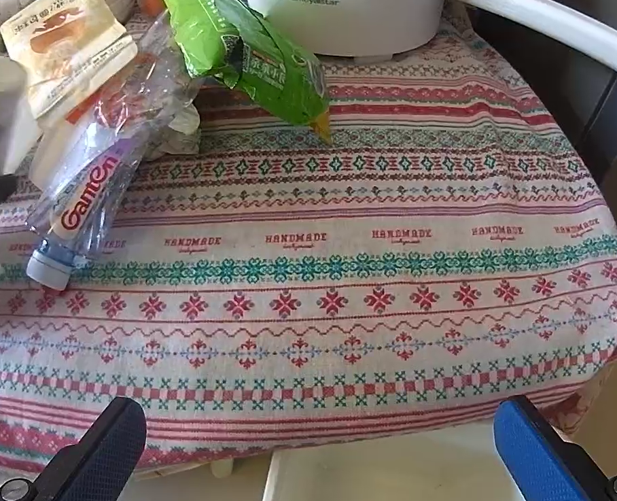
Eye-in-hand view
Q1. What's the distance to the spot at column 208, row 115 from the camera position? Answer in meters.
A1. Approximately 0.349 meters.

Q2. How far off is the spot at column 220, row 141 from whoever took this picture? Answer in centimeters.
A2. Its depth is about 32.9 centimeters.

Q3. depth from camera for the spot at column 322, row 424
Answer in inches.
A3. It's about 8.2 inches away.

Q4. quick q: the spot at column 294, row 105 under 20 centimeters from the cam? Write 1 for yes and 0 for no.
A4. 0

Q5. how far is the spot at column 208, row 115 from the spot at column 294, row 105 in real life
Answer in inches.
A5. It comes to 4.4 inches.

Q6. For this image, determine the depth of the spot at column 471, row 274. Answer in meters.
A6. The camera is 0.254 meters from the spot at column 471, row 274.

